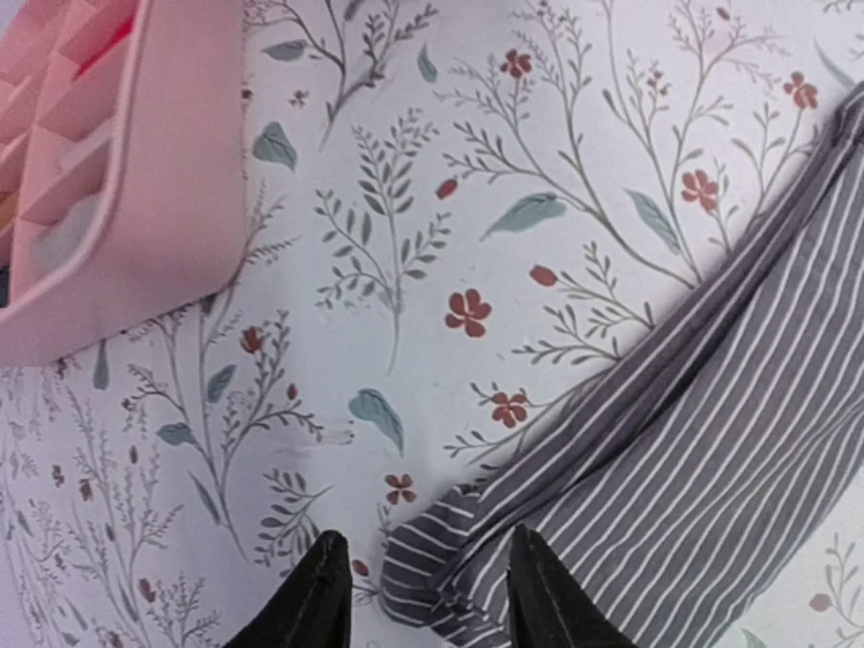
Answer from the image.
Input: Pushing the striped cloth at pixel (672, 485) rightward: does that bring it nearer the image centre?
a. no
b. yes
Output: a. no
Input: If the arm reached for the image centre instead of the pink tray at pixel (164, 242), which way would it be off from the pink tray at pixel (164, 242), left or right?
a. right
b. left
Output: a. right
